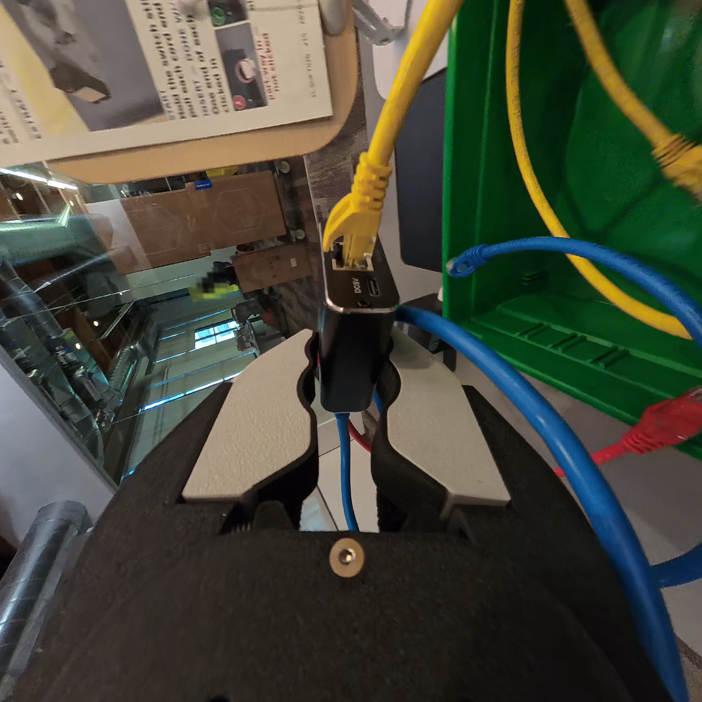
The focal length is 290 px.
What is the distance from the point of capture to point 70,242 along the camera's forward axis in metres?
4.644

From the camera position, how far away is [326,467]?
320.9 cm

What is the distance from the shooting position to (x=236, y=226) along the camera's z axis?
2623mm

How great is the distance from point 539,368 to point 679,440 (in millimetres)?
70

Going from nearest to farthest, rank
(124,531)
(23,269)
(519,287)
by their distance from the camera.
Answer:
(124,531), (519,287), (23,269)

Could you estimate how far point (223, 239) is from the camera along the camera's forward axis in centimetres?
261.8

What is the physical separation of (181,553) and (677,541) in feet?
1.183

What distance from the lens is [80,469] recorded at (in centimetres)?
240.6

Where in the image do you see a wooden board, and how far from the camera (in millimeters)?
[338, 125], 213 millimeters

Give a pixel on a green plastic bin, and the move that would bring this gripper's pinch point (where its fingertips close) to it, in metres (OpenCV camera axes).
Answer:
(569, 342), offset (0.145, 0.003, 0.049)

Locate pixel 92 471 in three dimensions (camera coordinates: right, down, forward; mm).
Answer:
(-2151, 1006, 2452)

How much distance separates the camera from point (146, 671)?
38mm

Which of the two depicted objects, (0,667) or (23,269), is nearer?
(0,667)

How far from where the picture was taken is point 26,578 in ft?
6.325

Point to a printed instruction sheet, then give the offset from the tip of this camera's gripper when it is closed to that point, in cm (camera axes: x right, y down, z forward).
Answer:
(163, 56), offset (-11.7, -17.7, 4.2)

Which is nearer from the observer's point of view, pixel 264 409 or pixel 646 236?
pixel 264 409

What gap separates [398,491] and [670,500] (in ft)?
0.972

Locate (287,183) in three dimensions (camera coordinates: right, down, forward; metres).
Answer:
(-0.644, -1.692, 2.973)

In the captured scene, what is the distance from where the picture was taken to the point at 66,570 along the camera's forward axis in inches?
95.48

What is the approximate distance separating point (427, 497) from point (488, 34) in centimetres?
23.3
